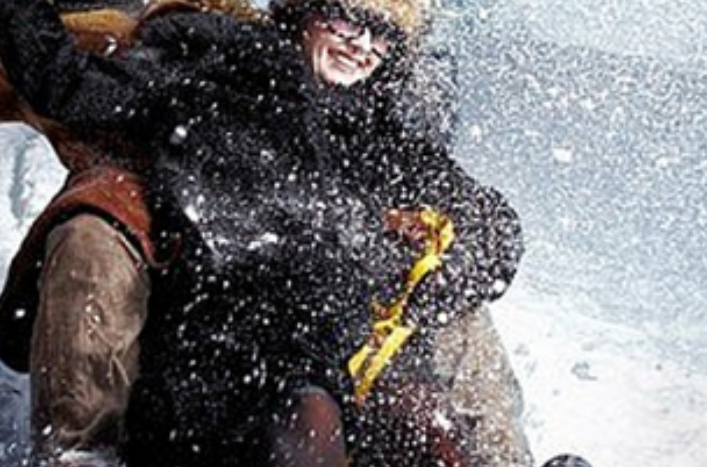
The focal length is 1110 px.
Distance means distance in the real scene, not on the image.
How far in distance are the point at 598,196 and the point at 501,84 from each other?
1455 millimetres

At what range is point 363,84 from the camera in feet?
7.10

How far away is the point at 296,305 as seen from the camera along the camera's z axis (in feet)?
5.90

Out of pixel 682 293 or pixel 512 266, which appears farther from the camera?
pixel 682 293

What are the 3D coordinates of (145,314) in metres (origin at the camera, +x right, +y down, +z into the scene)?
(-0.34, 0.13, 1.83)

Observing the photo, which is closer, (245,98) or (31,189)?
(245,98)

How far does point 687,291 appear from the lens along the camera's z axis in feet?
11.2

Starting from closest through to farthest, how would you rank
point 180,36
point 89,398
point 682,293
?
1. point 89,398
2. point 180,36
3. point 682,293

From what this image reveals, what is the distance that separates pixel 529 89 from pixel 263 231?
12.9 ft

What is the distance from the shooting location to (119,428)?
1730 mm

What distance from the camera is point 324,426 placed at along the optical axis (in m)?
1.65

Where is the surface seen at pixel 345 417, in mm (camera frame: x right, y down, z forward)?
(-13, 305, 1853)

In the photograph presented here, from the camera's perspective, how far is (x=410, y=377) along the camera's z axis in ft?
6.38

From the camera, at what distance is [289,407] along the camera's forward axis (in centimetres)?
166

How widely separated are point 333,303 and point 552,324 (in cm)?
127

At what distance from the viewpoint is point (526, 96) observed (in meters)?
5.51

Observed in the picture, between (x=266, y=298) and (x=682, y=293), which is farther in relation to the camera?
(x=682, y=293)

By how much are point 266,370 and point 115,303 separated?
10.4 inches

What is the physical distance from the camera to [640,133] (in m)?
4.98

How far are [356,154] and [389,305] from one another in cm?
31

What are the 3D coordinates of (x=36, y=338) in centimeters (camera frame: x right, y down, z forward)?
(-50, 16, 177)

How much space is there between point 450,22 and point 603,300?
3.82ft

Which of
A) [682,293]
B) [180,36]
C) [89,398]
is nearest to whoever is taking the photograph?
[89,398]
